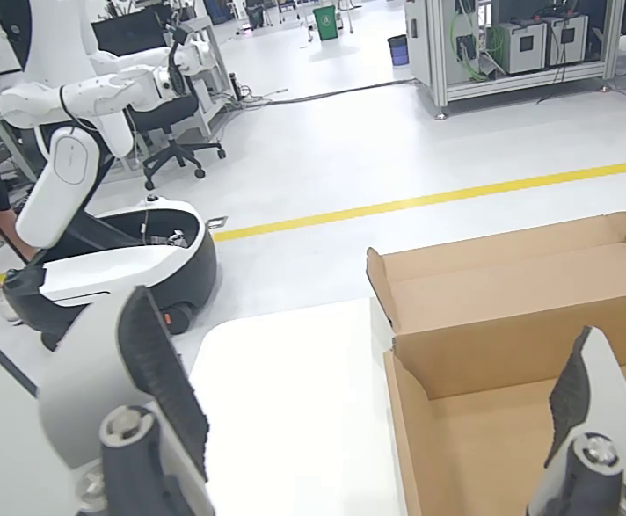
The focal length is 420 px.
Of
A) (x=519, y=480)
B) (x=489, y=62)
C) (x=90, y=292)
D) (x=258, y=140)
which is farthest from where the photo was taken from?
(x=258, y=140)

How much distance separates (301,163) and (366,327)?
2.435 meters

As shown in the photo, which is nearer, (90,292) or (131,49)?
(90,292)

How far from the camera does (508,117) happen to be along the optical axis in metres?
2.638

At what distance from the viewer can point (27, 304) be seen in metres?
1.541

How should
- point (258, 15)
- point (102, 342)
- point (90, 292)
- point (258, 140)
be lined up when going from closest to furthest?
point (102, 342) < point (90, 292) < point (258, 140) < point (258, 15)

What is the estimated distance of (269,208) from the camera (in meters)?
2.357

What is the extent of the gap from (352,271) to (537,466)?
4.793ft

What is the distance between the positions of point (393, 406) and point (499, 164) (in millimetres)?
2209

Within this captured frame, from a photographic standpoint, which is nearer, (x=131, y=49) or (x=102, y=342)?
(x=102, y=342)

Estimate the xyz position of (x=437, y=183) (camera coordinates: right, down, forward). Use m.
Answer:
(0.638, -0.385, 2.166)

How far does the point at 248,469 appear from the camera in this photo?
0.338 m

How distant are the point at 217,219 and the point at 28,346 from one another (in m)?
1.052

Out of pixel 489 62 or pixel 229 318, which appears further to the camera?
pixel 489 62

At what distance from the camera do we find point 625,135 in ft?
7.046

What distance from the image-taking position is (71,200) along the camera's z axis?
150.6 cm

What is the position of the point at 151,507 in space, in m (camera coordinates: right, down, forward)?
(-0.026, 0.040, 0.066)

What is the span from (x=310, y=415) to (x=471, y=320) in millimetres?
166

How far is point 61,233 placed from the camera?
1582 millimetres

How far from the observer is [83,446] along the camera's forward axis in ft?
0.261

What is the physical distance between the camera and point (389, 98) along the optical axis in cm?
343.2

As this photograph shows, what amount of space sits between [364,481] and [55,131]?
1.484 m

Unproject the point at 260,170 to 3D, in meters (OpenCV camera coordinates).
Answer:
(-0.326, -0.547, 2.810)
